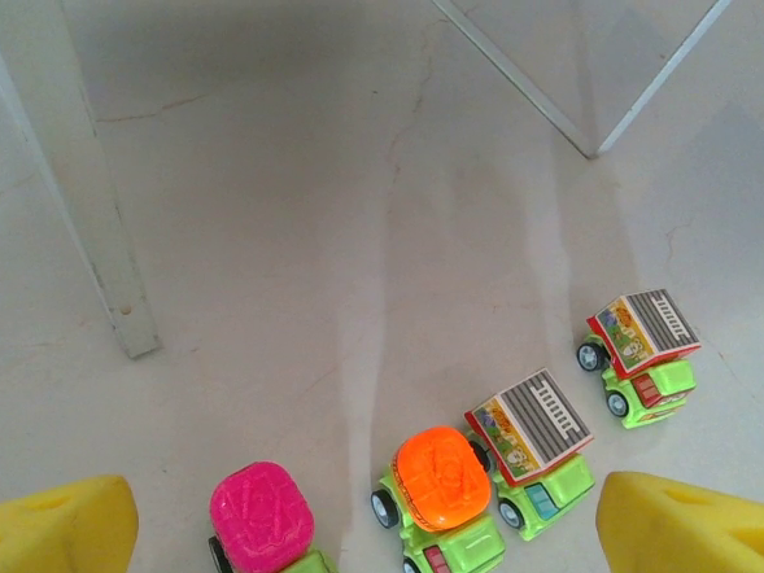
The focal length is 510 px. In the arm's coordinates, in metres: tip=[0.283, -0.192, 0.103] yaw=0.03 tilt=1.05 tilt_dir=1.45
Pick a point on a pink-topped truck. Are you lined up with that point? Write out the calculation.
Pink-topped truck: pixel (266, 538)
Going straight down, the gripper lands at: (315, 548)
Offset right in the picture ≈ -0.014 m
Offset up in the picture ≈ 0.001 m
Picture right, in the arm's axes = (cos(yaw), sin(yaw)) = (cos(0.03), sin(0.03)) = (1.000, 0.030)
Picture up, in the arm's axes = (-sin(yaw), cos(yaw)) = (-0.030, 1.000)
Move = offset right × picture right + offset up × picture up = -0.014 × (1.000, 0.030) + 0.001 × (-0.030, 1.000) = (-0.014, 0.001) m
New position = tip + move = (0.283, -0.192) + (-0.014, 0.001) = (0.269, -0.191) m
Distance to move = √((-0.014)² + 0.001²) = 0.014 m
Lined up (within 0.02 m)? 0.014 < 0.02, so yes
